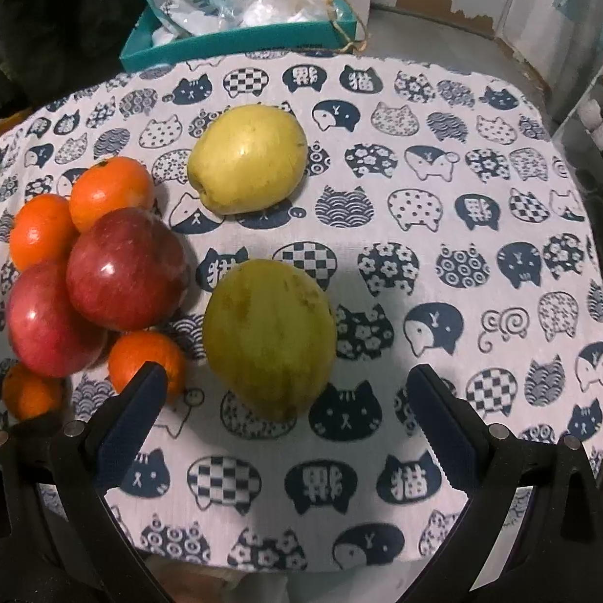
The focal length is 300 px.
the green pear at (x=269, y=338) est. width (cm) ... 6.7
sensor-to-green pear at (x=269, y=338) distance (cm) ... 11.9
